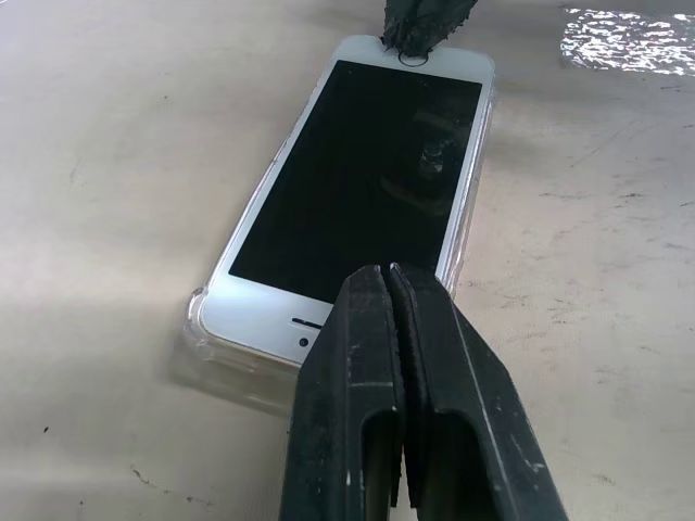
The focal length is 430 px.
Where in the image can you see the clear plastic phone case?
(197,323)

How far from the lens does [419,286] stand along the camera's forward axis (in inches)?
3.20

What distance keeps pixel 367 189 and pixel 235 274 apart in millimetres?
45

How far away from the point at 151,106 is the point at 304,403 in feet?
0.458

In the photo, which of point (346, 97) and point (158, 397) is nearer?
point (158, 397)

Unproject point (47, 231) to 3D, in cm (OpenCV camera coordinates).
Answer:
(-9.1, -0.9, 12.8)

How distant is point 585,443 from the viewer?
92 millimetres

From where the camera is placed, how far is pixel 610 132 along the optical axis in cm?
14.3

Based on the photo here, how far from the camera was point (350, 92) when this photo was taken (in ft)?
0.478

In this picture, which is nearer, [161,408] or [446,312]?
[446,312]

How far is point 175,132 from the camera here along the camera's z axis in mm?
149

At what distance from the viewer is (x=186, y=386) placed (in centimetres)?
10.1

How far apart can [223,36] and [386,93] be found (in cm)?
8.2

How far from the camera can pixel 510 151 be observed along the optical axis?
0.140 metres

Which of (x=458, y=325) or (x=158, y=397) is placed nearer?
(x=458, y=325)

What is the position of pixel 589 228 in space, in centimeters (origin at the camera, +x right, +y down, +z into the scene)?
(7.0, -1.0, 12.3)

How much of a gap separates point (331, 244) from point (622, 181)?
93 millimetres

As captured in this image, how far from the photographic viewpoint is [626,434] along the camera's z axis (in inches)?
3.63
